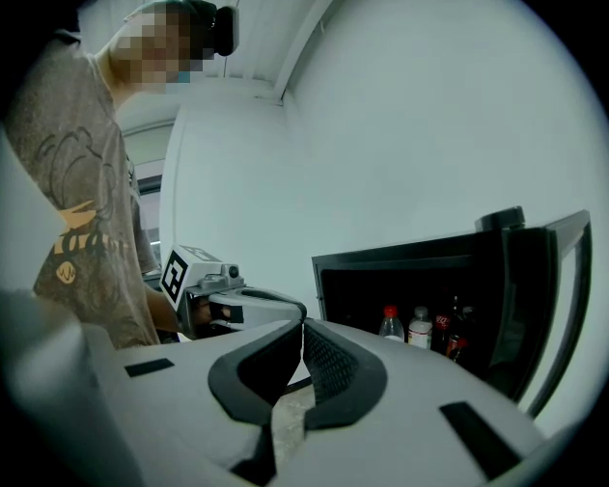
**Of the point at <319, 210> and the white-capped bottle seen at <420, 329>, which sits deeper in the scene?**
the point at <319, 210>

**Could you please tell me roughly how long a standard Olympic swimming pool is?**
About 50 metres.

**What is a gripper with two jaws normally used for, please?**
Grasping and holding objects.

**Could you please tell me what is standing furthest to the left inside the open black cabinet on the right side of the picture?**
It is a clear bottle with a red cap.

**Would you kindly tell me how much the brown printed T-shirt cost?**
The photo can't tell us its price.

